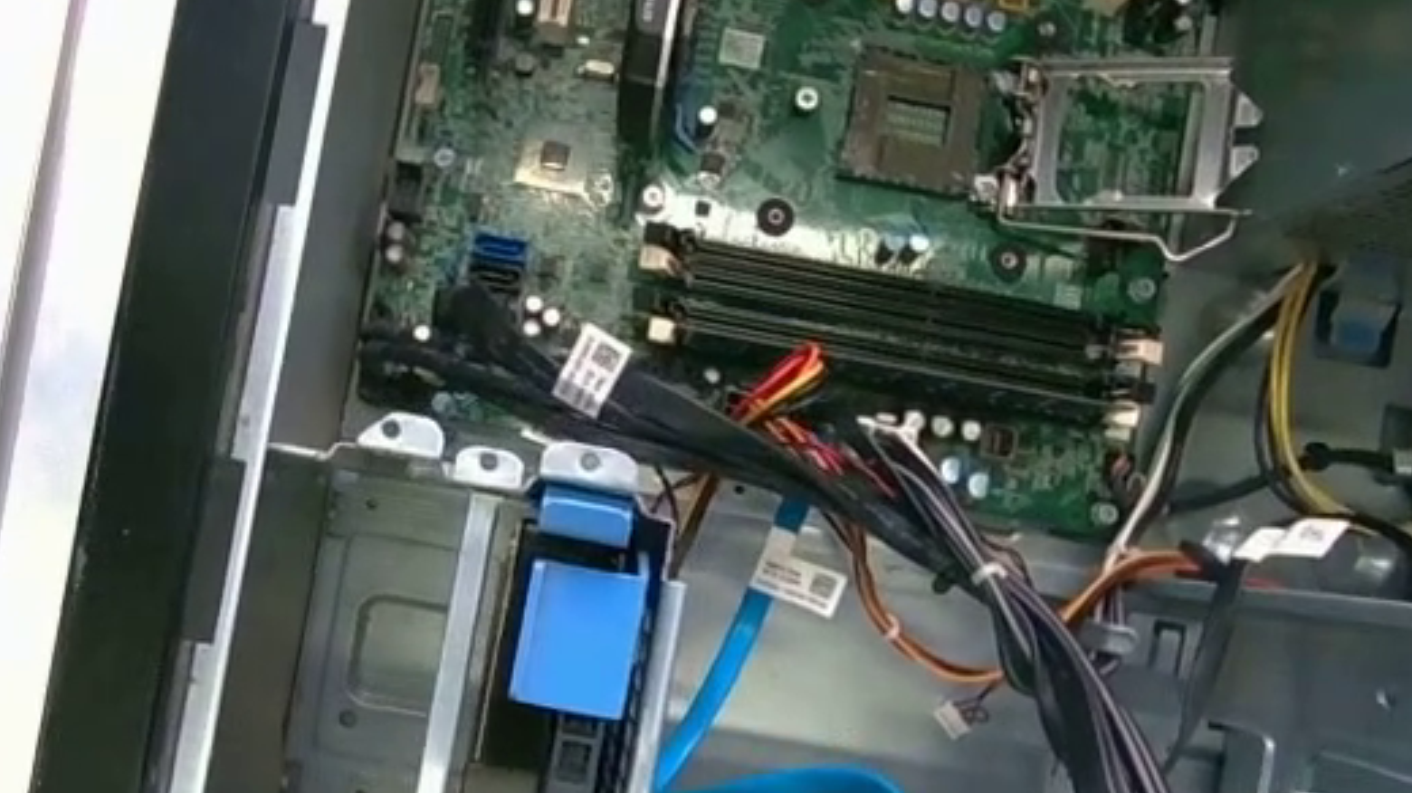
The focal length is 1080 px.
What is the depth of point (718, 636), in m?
0.347
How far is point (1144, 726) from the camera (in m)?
0.291
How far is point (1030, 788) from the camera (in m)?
0.351
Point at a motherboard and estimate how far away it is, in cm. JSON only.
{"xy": [742, 85], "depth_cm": 33.9}
